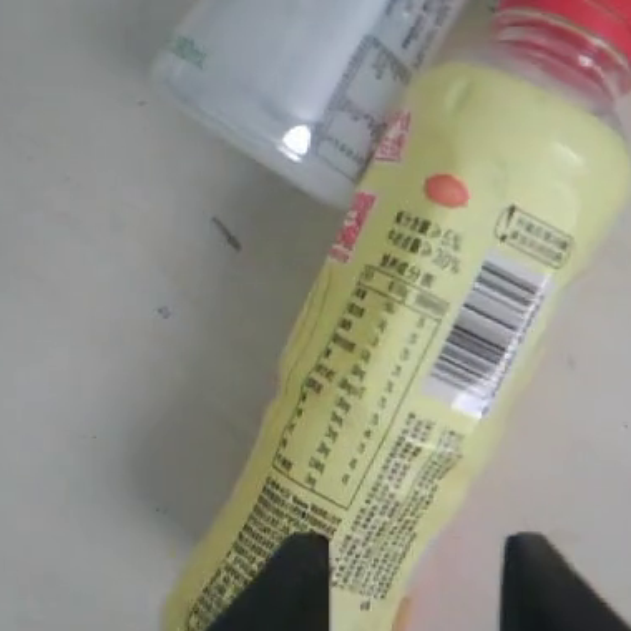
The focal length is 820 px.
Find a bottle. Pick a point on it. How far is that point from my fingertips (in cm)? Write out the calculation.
Where the fingertips would meet: pixel (423, 597), depth ≈ 12.0 cm
Bottle: pixel (498, 181), depth ≈ 18.7 cm
Ahead = object depth - fingertip depth = 18.7 - 12.0 = 6.7 cm
Right of the fingertips ≈ 1.8 cm
Down from the fingertips ≈ -7.6 cm
Distance = sqrt(ahead^2 + right^2 + down^2) = sqrt(6.7^2 + 1.8^2 + (-7.6)^2) = 10.3 cm
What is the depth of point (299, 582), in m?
0.10
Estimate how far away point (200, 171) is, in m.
0.27
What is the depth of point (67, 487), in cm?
27.5
